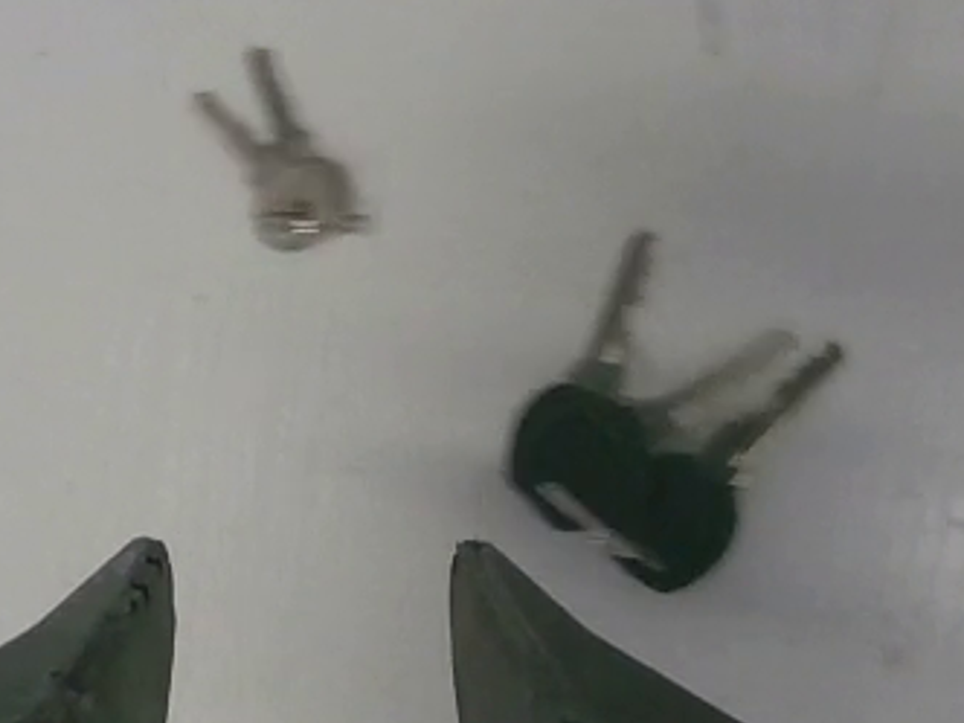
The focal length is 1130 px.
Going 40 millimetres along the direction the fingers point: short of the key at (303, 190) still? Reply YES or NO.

YES.

